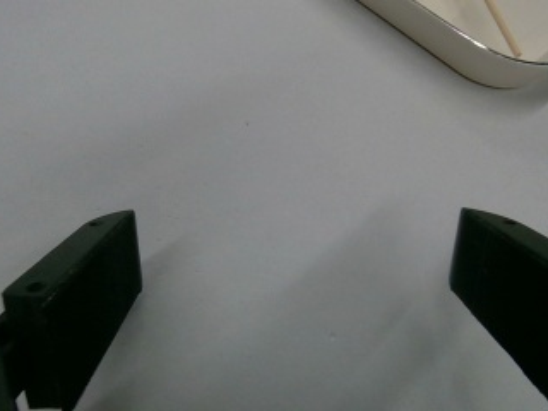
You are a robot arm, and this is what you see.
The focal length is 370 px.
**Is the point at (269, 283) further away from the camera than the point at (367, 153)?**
no

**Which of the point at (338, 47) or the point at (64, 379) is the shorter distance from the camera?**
Of the point at (64, 379) and the point at (338, 47), the one nearer the lens is the point at (64, 379).

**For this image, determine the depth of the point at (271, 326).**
From the viewpoint of this photo, the point at (271, 326) is 10.5cm away.

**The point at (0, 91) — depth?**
From where the picture was taken, the point at (0, 91) is about 13.3cm away.

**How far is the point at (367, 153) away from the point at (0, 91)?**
The actual distance between the point at (367, 153) and the point at (0, 91) is close to 13.8cm.

